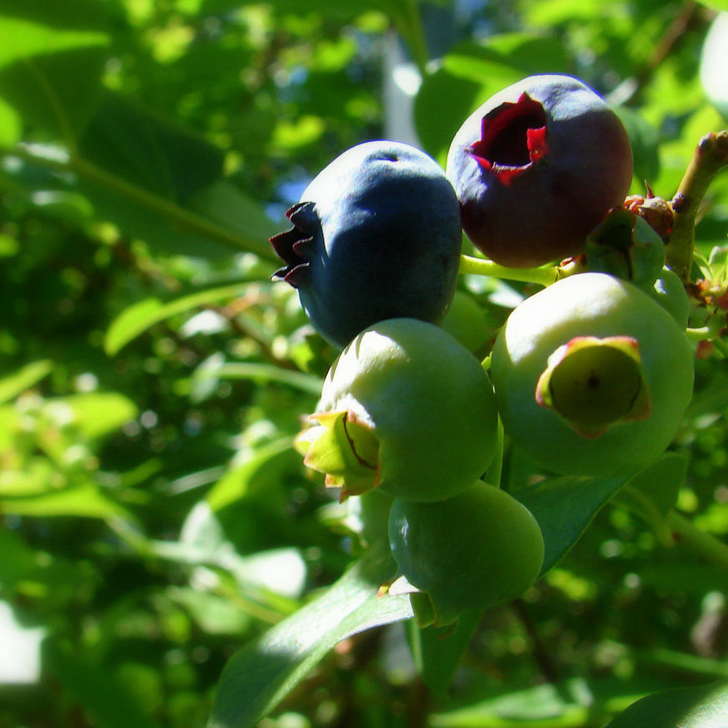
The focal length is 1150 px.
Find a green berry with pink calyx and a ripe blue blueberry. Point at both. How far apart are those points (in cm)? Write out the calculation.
Green berry with pink calyx: at (403, 416), depth: about 6.8 cm
Ripe blue blueberry: at (373, 241), depth: about 7.7 cm
Offset across the image: about 1.1 cm
Depth offset = 7.7 - 6.8 = 0.9 cm
Distance = sqrt(offset across the image^2 + depth offset^2) = sqrt(1.1^2 + 0.9^2) = 1.4 cm
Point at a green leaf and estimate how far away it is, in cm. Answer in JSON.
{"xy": [306, 641], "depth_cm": 8.9}
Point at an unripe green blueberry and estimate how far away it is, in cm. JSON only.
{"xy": [593, 377], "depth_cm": 6.5}
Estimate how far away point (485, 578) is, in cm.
7.4
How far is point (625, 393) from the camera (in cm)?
6.6
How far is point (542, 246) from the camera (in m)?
0.078
